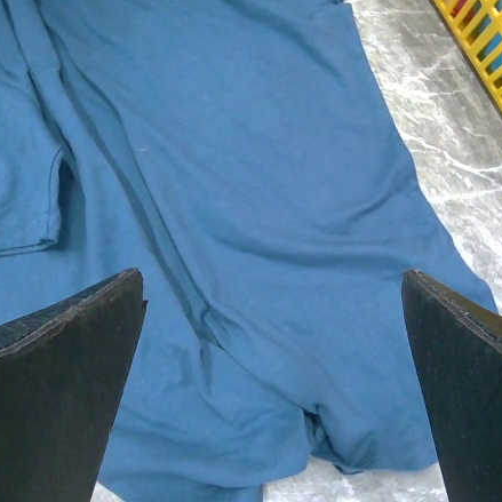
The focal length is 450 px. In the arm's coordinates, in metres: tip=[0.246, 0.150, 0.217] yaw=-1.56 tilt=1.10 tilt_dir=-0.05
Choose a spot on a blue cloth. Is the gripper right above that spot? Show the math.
Blue cloth: pixel (173, 116)
Spot straight below the gripper: (251, 306)
Error right in the picture ≈ -0.068 m
Error up in the picture ≈ 0.154 m
Picture right, in the arm's axes = (cos(yaw), sin(yaw)) = (cos(-1.56), sin(-1.56)) = (0.011, -1.000)
Picture up, in the arm's axes = (-sin(yaw), cos(yaw)) = (1.000, 0.011)
Move = error right * picture right + error up * picture up = -0.068 * (0.011, -1.000) + 0.154 * (1.000, 0.011) = (0.153, 0.070) m
New position = tip + move = (0.246, 0.150) + (0.153, 0.070) = (0.399, 0.220) m
Distance to move = sqrt(0.153^2 + 0.070^2) = 0.168 m
Lined up (within 0.02 m)? 0.168 >= 0.02, so no
